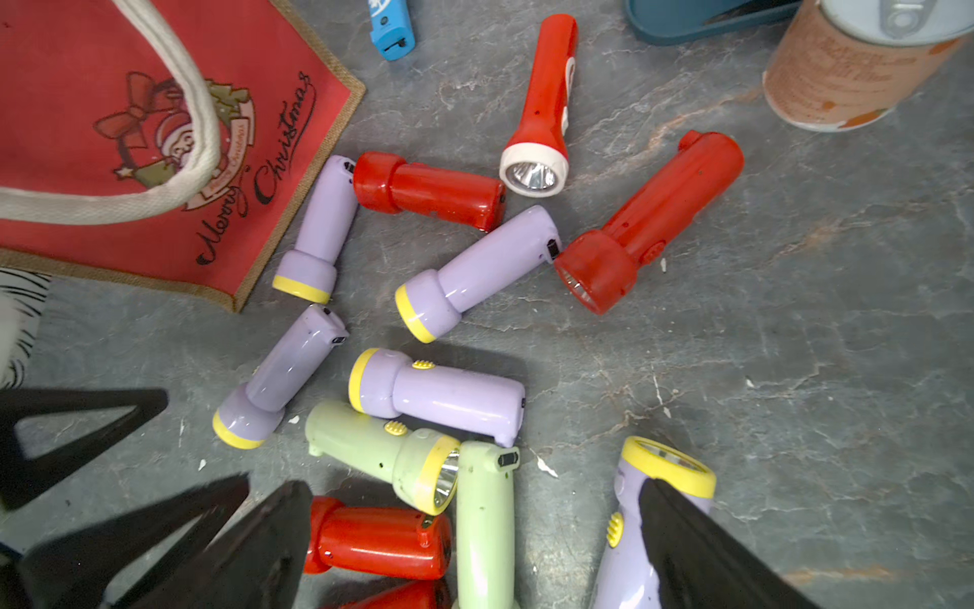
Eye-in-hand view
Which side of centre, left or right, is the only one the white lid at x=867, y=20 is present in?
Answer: Right.
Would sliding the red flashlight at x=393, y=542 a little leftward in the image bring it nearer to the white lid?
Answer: No.
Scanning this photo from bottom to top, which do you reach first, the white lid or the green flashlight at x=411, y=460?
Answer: The green flashlight.
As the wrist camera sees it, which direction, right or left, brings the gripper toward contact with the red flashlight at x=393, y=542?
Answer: Left.
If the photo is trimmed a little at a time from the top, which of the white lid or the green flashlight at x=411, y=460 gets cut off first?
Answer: The white lid.
